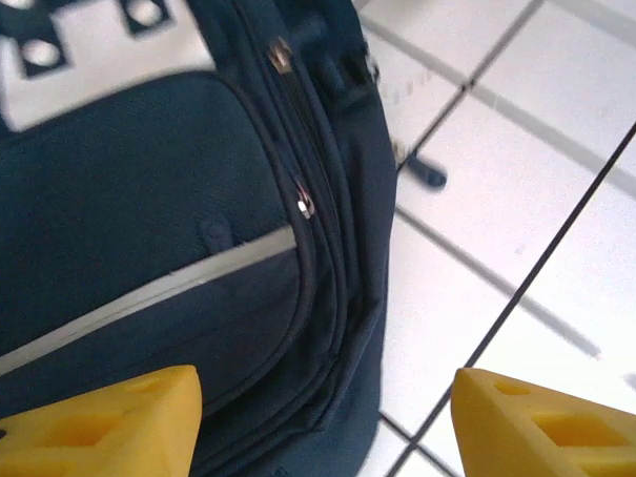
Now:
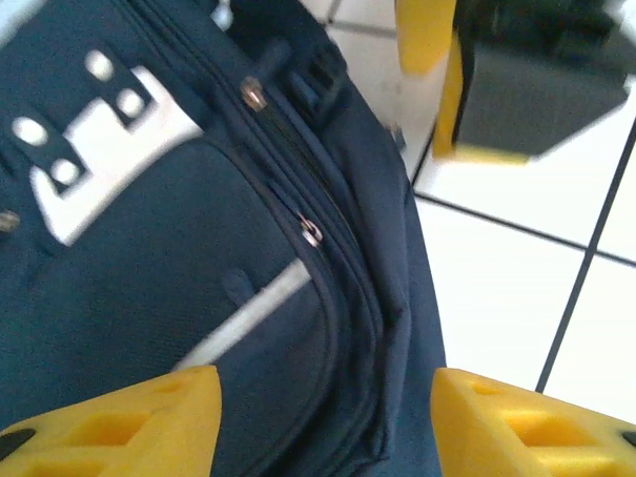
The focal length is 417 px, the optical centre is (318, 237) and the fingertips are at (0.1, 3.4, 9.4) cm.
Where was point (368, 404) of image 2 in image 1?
[315, 379]
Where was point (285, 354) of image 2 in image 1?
[250, 311]
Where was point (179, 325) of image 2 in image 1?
[139, 253]
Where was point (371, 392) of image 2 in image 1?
[321, 370]
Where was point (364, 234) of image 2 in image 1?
[351, 224]
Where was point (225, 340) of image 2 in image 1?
[189, 282]
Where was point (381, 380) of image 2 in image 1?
[334, 362]
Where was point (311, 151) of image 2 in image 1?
[321, 131]
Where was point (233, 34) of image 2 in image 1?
out of view
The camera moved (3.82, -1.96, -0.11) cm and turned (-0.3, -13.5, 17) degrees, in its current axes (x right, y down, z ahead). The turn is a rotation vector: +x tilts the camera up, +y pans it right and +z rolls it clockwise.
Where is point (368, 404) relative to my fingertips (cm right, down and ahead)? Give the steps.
Match in image 1: (315, 379)
Lens distortion: small
Corrected for the turn = (315, 379) rotated by (0.3, 13.5, -17) degrees = (457, 362)
Shift in x = 457 - 368 = 89 px
Pixels from centre = 457 - 318 = 139 px
Depth = (focal length × move right - pixels from centre × move ahead) / shift = (417 × 3.82 - 139 × (-0.11)) / 89 = (1592.94 - (-15.29)) / 89 = 1608.23 / 89 = 18.1 cm
Right of the camera = (x - centre x) × depth / focal length = (368 - 318) × 18.1 / 417 = 2.2 cm
Down from the camera = (y - centre y) × depth / focal length = (404 - 237) × 18.1 / 417 = 7.2 cm
From the fingertips = (right, down, depth) - fingertips = (2.2, 7.2, 18.1) - (0.1, 3.4, 9.4) = (2.1, 3.8, 8.7) cm
Would the fingertips close on that exact spot? no
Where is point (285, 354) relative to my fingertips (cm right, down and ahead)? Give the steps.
Match in image 1: (250, 311)
Lens distortion: small
Corrected for the turn = (250, 311) rotated by (0.3, 13.5, -17) degrees = (372, 311)
Shift in x = 372 - 285 = 87 px
Pixels from centre = 372 - 318 = 54 px
Depth = (focal length × move right - pixels from centre × move ahead) / shift = (417 × 3.82 - 54 × (-0.11)) / 87 = (1592.94 - (-5.94)) / 87 = 1598.88 / 87 = 18.4 cm
Right of the camera = (x - centre x) × depth / focal length = (285 - 318) × 18.4 / 417 = -1.5 cm
Down from the camera = (y - centre y) × depth / focal length = (354 - 237) × 18.4 / 417 = 5.2 cm
From the fingertips = (right, down, depth) - fingertips = (-1.5, 5.2, 18.4) - (0.1, 3.4, 9.4) = (-1.6, 1.8, 9.0) cm
Would the fingertips close on that exact spot? no
